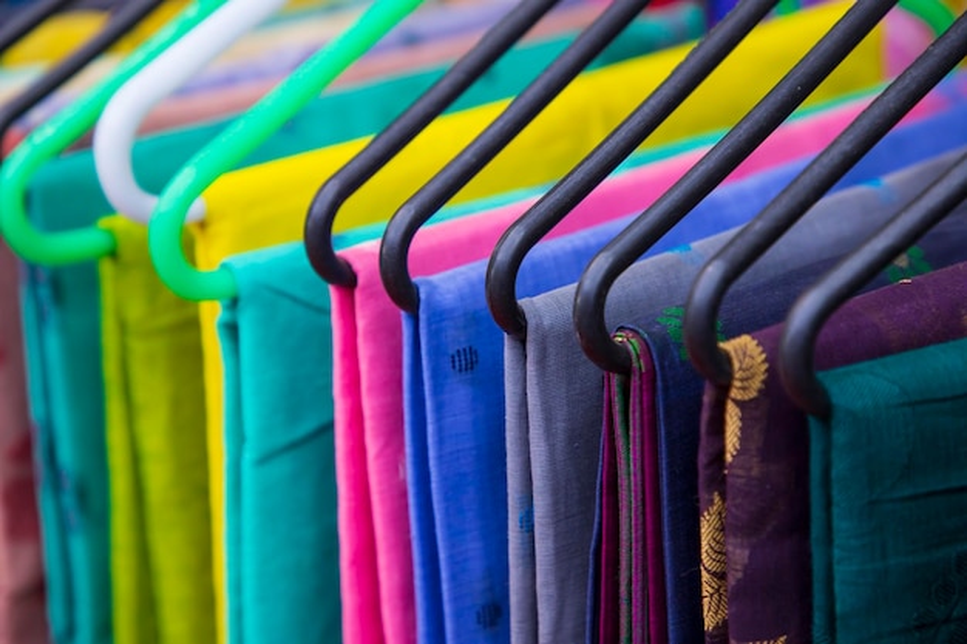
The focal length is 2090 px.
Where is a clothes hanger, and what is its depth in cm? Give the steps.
Location: (807, 199)
Edges: (686, 345), (964, 17)
Span in pixels = sqrt((964 - 686)^2 + (345 - 17)^2) = 430 px
Physical span ≈ 17.0 cm
Distance from the camera = focal length * physical span / span in pixels = 2090 * 17.0 / 430 = 82.6 cm
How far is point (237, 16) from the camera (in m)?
1.076
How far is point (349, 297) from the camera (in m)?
0.974
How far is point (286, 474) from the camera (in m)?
1.036
